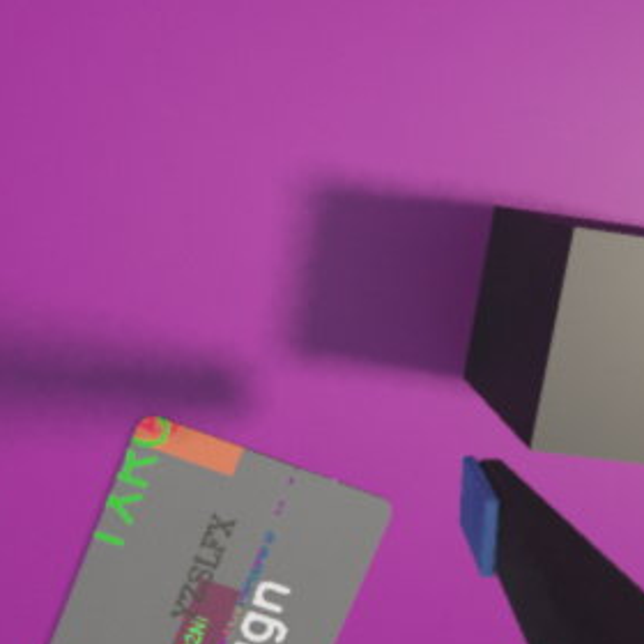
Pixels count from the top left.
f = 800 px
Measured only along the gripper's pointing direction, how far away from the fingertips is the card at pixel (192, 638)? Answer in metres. 0.031
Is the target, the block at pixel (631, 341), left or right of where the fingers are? right
